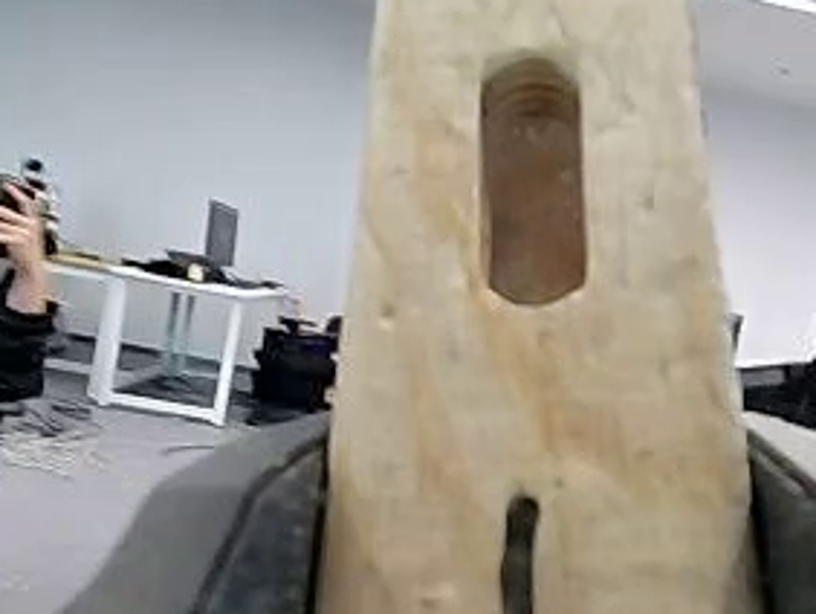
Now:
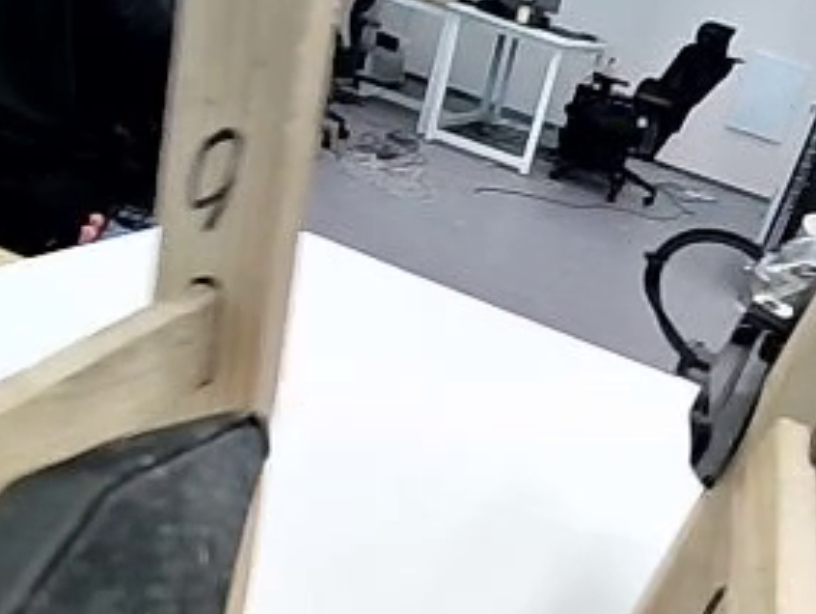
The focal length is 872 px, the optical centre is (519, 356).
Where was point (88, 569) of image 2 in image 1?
on the gripper
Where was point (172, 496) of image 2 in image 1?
on the gripper
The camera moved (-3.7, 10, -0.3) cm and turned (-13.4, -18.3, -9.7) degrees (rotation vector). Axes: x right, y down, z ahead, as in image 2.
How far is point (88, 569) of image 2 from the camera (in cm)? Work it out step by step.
In image 1: it moves with the camera, so can't triangulate
Estimated depth ≈ 6.5 cm
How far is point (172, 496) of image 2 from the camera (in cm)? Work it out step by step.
In image 1: it moves with the camera, so can't triangulate
Estimated depth ≈ 7.8 cm
